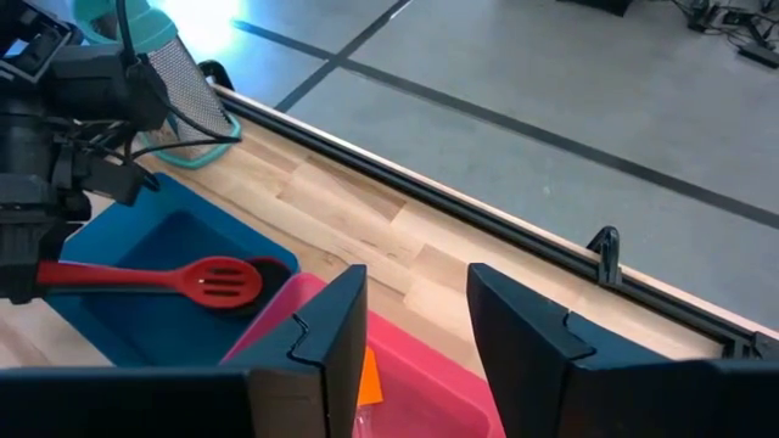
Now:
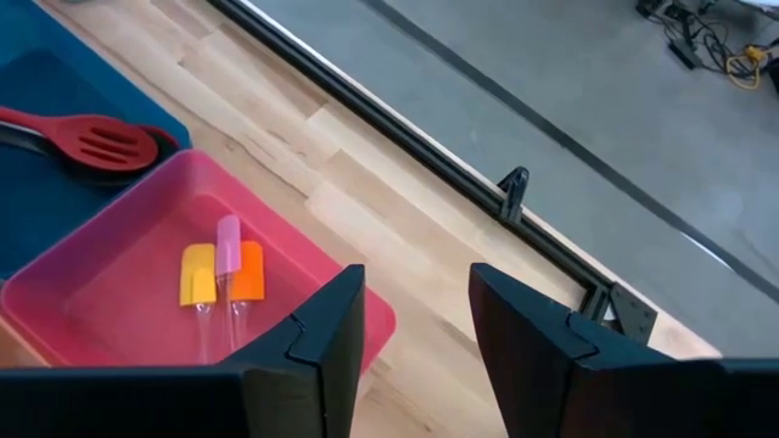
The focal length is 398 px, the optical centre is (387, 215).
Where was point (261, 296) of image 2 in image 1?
[380, 398]
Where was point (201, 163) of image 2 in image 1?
[309, 282]
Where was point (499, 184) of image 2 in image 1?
[589, 246]
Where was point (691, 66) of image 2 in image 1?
[774, 65]
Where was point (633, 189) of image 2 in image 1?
[746, 209]
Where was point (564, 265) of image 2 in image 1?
[686, 321]
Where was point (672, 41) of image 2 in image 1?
[741, 47]
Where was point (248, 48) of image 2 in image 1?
[331, 171]
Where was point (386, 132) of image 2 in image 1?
[465, 219]
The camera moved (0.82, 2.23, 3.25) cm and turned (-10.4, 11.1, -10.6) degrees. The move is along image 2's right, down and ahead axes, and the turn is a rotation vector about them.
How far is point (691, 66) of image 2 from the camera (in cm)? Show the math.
Match in image 1: (774, 65)
Lens distortion: small
With the camera's turn undone = (774, 65) rotated by (10.4, -11.1, 10.6) degrees = (689, 71)
Disparity in y = 71 - 66 = 5 px, too small to triangulate
Depth by eye ≈ 214.8 cm
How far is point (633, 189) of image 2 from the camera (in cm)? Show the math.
Match in image 1: (746, 209)
Lens distortion: small
With the camera's turn undone = (746, 209) rotated by (10.4, -11.1, 10.6) degrees = (629, 193)
Disparity in x = 629 - 633 = -4 px, too small to triangulate
Depth by eye ≈ 171.2 cm
